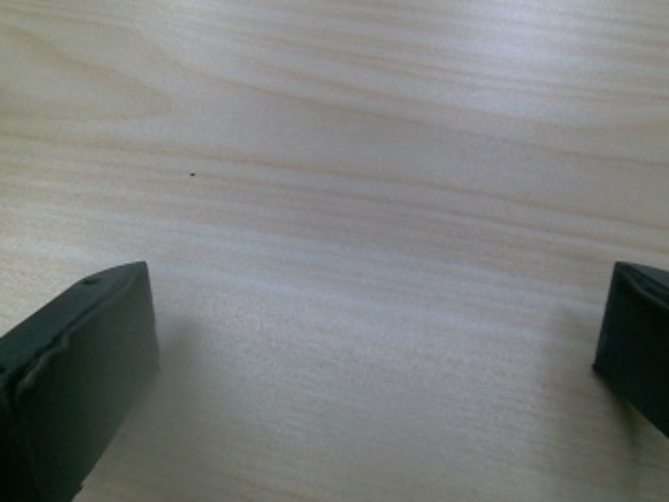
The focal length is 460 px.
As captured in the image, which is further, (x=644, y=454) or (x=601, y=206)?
(x=601, y=206)

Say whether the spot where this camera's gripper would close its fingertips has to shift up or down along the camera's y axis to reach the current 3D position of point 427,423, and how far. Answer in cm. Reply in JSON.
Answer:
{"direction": "down", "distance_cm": 2.7}

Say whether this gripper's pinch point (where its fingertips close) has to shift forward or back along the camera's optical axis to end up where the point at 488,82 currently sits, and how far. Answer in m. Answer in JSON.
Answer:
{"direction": "forward", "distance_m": 0.022}

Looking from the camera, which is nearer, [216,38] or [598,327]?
[598,327]

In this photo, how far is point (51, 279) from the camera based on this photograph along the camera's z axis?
0.107m

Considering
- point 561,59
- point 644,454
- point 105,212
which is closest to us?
point 644,454

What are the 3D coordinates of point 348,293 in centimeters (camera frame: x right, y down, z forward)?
(0.3, 1.0, 10.5)

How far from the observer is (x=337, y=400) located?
0.095m

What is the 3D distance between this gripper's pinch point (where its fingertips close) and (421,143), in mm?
43

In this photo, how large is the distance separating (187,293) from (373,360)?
1.78 inches

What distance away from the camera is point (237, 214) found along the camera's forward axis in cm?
11.5

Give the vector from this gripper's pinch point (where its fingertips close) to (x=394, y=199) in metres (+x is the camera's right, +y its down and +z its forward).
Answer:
(0.006, -0.022, 0.004)

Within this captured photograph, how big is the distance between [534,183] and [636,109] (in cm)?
4.3

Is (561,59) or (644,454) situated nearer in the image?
(644,454)

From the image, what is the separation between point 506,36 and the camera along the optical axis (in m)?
0.143

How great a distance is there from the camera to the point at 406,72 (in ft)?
0.448

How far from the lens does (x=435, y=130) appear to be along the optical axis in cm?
12.6

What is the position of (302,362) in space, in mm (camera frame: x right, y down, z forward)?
(-7, 24, 98)

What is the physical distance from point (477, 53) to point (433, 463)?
118 mm

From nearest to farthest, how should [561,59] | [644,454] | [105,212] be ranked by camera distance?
[644,454] → [105,212] → [561,59]

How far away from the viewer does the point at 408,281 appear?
0.107m

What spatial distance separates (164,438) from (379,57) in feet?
0.389

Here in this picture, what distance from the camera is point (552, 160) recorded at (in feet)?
0.401

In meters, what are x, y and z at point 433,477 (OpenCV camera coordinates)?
(0.019, 0.044, 0.088)

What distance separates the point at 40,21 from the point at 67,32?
1.1 cm

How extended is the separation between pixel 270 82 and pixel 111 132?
0.047 meters

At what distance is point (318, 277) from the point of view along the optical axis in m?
0.107
